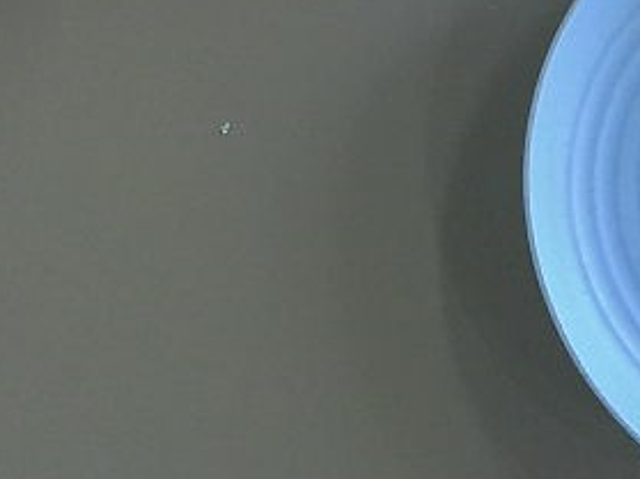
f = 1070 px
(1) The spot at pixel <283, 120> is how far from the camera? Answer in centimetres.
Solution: roughly 37.0 centimetres
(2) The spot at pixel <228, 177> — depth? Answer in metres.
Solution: roughly 0.369 metres
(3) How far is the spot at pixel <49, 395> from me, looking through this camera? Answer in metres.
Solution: roughly 0.365 metres
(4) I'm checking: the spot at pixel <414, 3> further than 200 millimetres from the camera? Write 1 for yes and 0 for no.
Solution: 1
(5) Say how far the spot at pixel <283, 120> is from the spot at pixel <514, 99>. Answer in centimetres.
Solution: roughly 8.1 centimetres
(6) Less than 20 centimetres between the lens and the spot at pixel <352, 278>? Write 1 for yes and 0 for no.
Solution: 0
